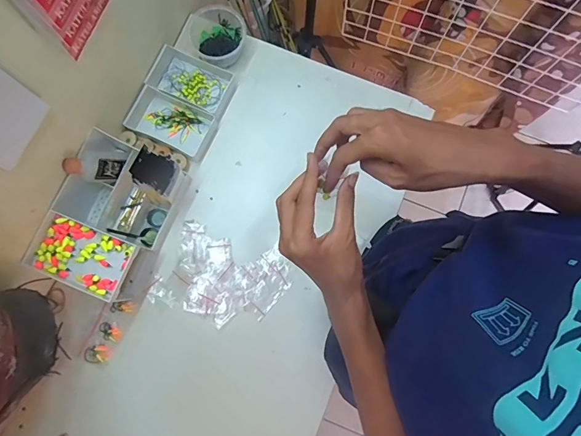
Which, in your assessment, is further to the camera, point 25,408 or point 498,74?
point 498,74

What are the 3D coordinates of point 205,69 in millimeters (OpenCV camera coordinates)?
(-155, -272, 716)

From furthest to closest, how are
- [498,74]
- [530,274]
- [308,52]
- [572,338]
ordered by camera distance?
[308,52], [498,74], [530,274], [572,338]

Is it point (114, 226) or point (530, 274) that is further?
point (114, 226)

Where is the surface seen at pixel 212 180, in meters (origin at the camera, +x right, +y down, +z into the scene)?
(-0.139, -0.067, 0.689)

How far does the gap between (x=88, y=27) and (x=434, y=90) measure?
0.984 meters

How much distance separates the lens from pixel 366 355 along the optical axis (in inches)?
15.16

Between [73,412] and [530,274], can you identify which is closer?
[530,274]

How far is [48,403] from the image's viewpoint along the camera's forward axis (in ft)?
2.056

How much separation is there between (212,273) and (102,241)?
0.573 feet

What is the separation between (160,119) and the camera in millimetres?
702

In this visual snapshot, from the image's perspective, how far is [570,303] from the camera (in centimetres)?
24.9

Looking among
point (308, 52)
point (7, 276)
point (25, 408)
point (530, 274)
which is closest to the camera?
point (530, 274)

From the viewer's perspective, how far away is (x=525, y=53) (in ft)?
2.777

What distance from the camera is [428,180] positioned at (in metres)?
0.333

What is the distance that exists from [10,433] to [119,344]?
0.205 meters

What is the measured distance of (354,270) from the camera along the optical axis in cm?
38.4

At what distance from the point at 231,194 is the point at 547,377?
1.763 feet

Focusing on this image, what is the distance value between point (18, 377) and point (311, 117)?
0.580m

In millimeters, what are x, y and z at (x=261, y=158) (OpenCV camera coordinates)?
(-53, -107, 701)

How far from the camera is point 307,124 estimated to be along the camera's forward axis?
0.708 m

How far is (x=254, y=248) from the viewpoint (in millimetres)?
668

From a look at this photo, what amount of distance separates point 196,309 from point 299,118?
14.92 inches
